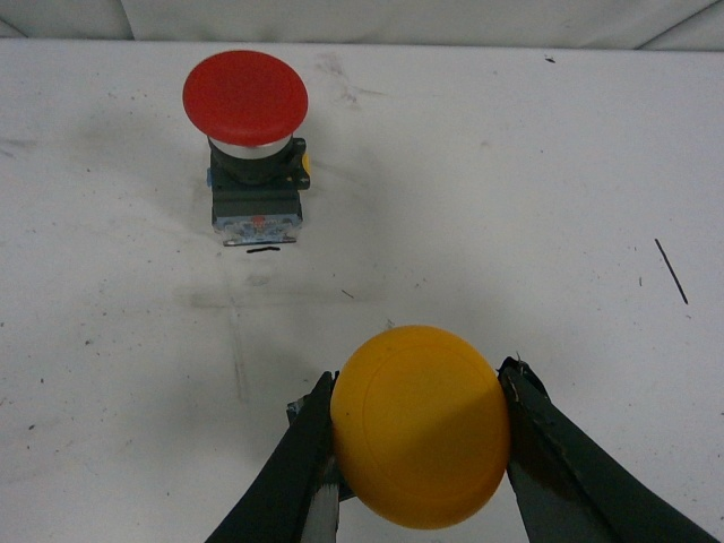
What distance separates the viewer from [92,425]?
161 mm

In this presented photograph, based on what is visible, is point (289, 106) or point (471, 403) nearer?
point (471, 403)

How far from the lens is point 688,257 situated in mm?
239

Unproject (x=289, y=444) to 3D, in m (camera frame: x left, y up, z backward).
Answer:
(0.012, -0.027, -0.074)

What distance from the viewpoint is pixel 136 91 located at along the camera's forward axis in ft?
0.73

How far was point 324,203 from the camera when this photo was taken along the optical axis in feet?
0.70

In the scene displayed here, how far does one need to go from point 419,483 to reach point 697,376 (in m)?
0.20

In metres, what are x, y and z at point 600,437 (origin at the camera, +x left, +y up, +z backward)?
(-0.101, -0.068, -0.190)

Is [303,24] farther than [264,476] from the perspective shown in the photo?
Yes

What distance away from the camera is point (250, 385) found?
6.90 inches

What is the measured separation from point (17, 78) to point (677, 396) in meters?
0.34

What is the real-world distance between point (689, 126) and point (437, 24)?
0.17 metres

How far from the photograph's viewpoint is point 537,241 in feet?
0.74

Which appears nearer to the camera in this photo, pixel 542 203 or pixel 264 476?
pixel 264 476

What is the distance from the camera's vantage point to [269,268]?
0.20m

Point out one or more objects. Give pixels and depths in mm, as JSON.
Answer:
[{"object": "red button", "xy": [247, 97], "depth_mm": 141}, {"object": "yellow button", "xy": [419, 425], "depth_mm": 80}]

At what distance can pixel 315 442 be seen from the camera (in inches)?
2.91

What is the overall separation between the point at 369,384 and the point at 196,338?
0.12m
